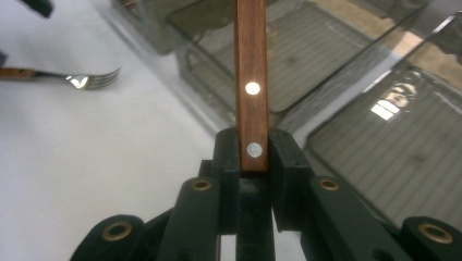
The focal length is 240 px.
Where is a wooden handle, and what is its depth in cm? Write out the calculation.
Location: (251, 21)
Edge pixels: (237, 88), (266, 87)
Apparent size = √((266 - 237)² + (88 - 87)²) = 29 px
Real size ≈ 1.1 cm
Depth = focal length × real size / apparent size = 240 × 1.1 / 29 = 9.1 cm
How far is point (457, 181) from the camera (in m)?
0.234
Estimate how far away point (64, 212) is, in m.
0.206
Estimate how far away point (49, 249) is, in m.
0.191
